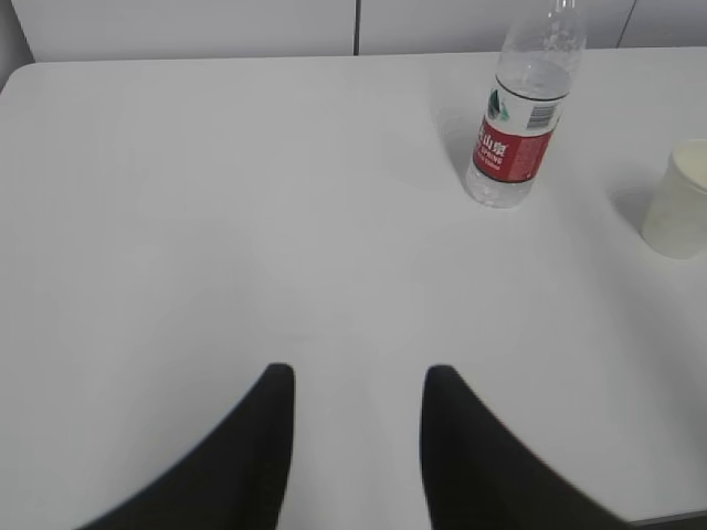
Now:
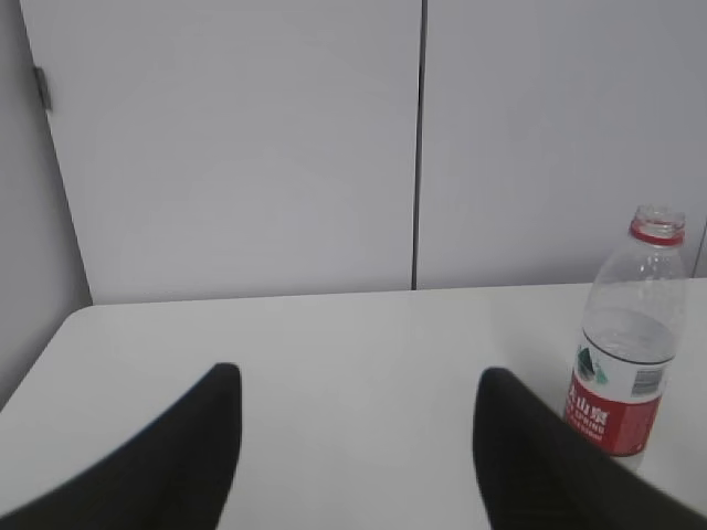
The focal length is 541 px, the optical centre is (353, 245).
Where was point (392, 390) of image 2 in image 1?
[332, 140]
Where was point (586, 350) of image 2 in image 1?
[495, 92]
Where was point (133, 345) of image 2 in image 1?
[83, 98]
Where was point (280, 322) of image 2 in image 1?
[226, 82]
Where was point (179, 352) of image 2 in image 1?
[131, 105]
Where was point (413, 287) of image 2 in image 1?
[355, 53]
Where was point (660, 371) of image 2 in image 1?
[553, 107]
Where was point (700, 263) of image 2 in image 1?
[624, 35]
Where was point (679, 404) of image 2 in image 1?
[572, 151]
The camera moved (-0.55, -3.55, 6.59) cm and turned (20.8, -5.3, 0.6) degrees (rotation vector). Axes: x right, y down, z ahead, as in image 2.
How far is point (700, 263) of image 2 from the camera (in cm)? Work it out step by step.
Match in image 1: (624, 35)
Lens distortion: small
With the camera's turn undone = (624, 35) rotated by (-20.8, 5.3, -0.6) degrees = (667, 233)
Parallax in x = 667 − 700 = -33 px
Pixels from centre = 667 − 353 = 314 px
Depth = (focal length × move right − pixels from centre × move ahead) / parallax = (541 × (-0.55) − 314 × 6.59) / (-33) = (-297.55 − 2069.26) / (-33) = -2366.81 / (-33) = 71.7 cm
